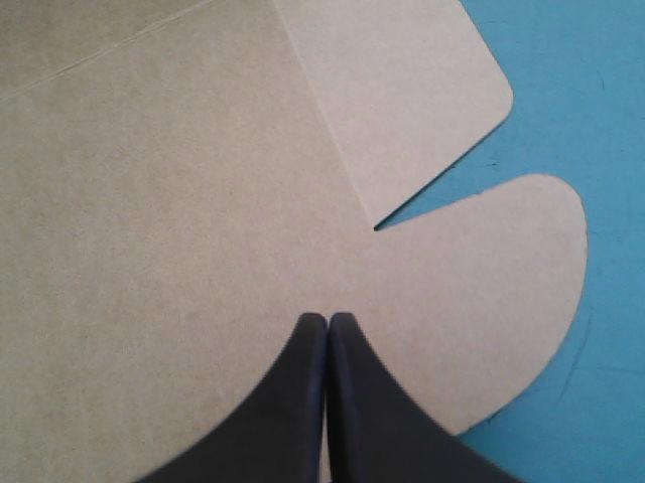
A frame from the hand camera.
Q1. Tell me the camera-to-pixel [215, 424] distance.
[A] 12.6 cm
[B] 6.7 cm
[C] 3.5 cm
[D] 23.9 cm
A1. D

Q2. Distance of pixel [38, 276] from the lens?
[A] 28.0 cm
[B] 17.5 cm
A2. A

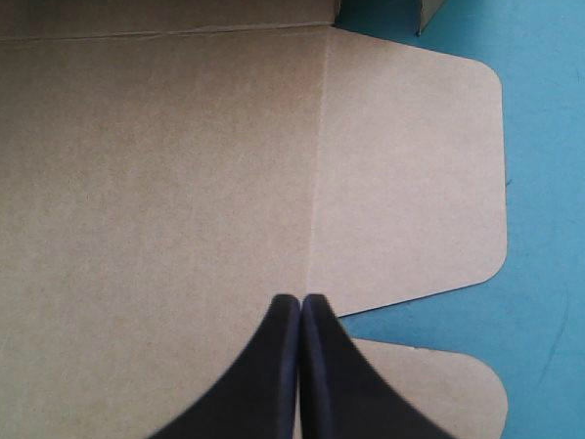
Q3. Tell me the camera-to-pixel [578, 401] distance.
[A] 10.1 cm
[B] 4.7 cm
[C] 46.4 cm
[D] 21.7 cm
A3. D

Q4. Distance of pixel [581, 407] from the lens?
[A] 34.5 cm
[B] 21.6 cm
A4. B

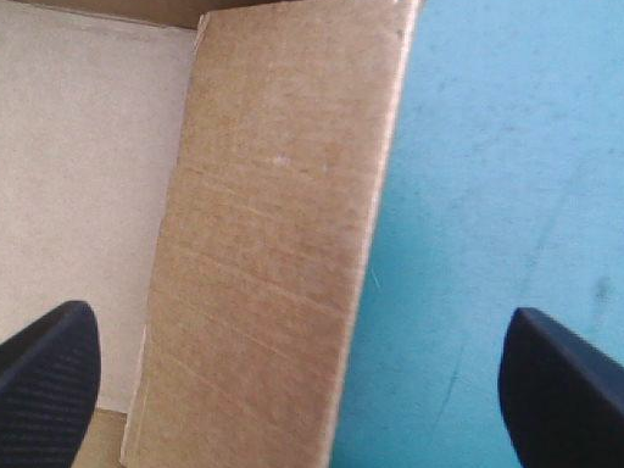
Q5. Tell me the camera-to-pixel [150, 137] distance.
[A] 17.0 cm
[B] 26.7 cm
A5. B

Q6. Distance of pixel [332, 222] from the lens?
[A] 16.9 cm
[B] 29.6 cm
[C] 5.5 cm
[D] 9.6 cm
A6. A

